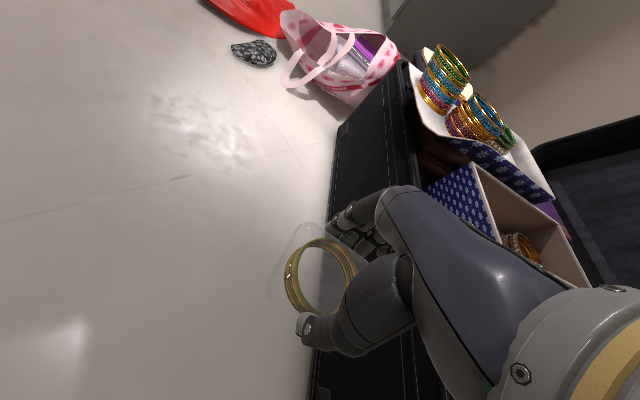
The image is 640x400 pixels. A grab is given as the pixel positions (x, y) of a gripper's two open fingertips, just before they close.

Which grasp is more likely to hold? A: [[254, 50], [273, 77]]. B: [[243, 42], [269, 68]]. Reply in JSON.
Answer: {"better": "B", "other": "finger_hits_object"}

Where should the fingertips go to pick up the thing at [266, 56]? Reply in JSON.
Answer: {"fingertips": [[245, 40], [266, 68]]}

